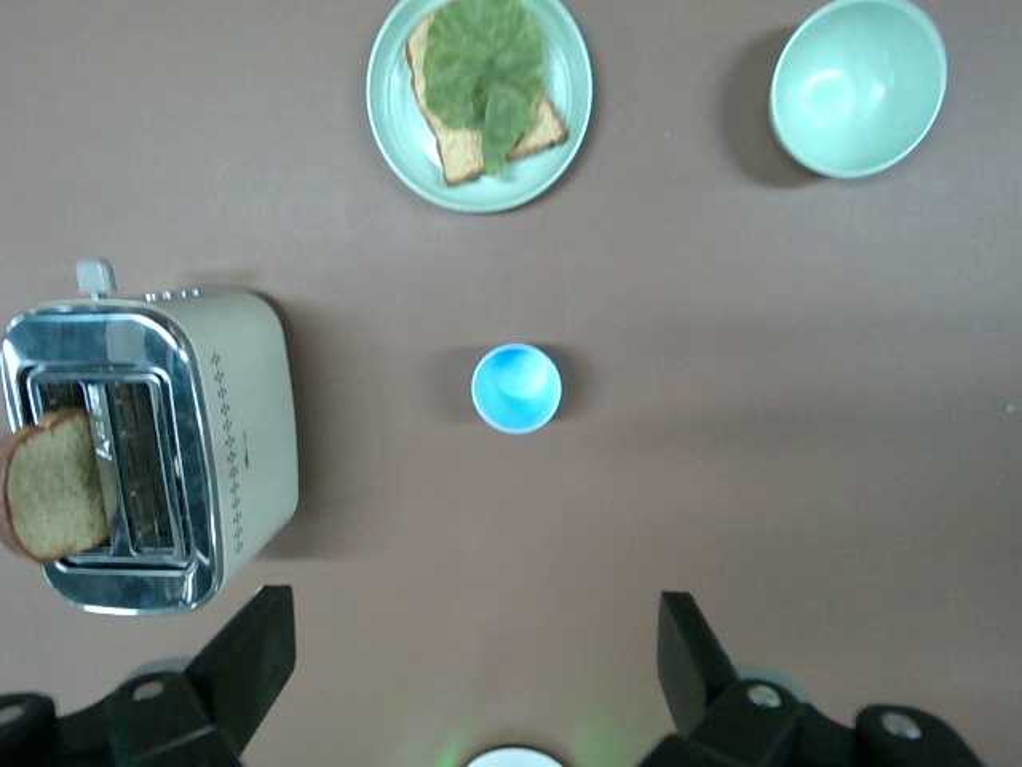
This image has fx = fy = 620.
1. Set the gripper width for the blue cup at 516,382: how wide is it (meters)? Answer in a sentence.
The blue cup at 516,382 is roughly 0.083 m across.
